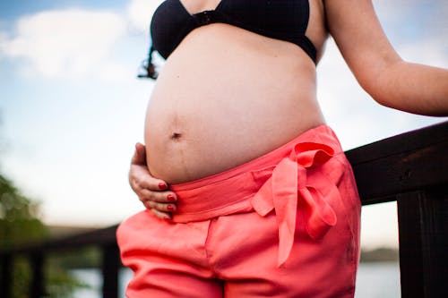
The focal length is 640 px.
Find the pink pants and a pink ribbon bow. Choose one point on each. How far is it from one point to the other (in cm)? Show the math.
Pink pants: at (254, 229), depth ≈ 98.4 cm
Pink ribbon bow: at (298, 195), depth ≈ 96.8 cm
Difference across the image ≈ 8.5 cm
Depth difference = 98.4 - 96.8 = 1.6 cm
Distance = sqrt(difference across the image^2 + depth difference^2) = sqrt(8.5^2 + 1.6^2) = 8.6 cm
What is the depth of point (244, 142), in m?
1.04
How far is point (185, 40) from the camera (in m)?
1.21
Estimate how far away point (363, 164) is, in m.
1.05
